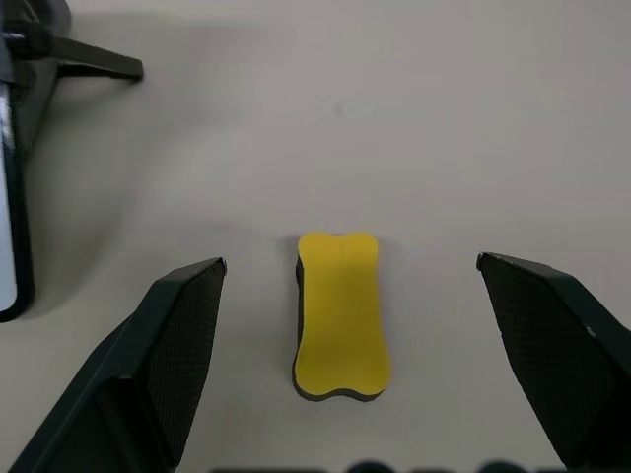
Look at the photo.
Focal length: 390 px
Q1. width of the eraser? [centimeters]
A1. 3.4

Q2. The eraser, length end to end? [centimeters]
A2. 6.9

